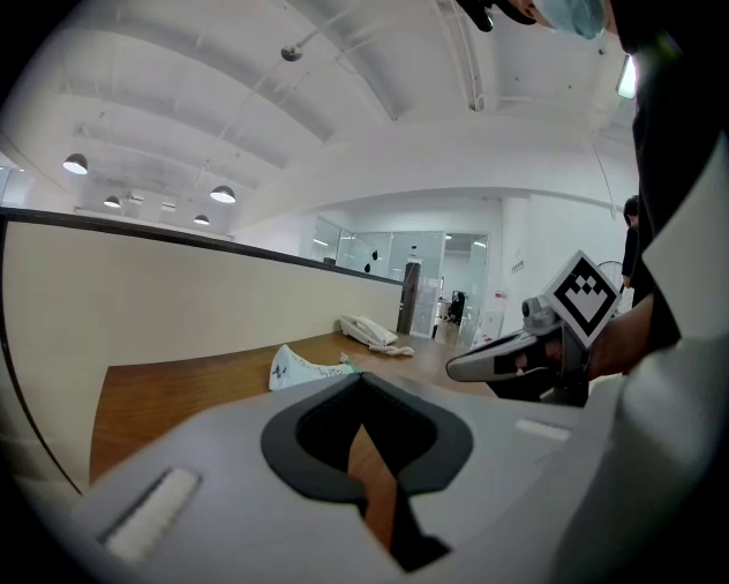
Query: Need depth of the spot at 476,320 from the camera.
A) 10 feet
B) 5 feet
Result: A) 10 feet
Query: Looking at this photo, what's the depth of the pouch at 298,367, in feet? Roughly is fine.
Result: 1 foot
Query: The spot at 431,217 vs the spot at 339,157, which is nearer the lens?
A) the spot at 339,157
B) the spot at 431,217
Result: A) the spot at 339,157
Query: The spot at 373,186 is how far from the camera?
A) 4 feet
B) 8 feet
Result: B) 8 feet
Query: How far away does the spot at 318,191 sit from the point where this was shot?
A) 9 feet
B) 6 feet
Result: A) 9 feet
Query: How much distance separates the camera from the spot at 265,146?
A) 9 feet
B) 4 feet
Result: A) 9 feet
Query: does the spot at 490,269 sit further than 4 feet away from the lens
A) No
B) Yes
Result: B) Yes
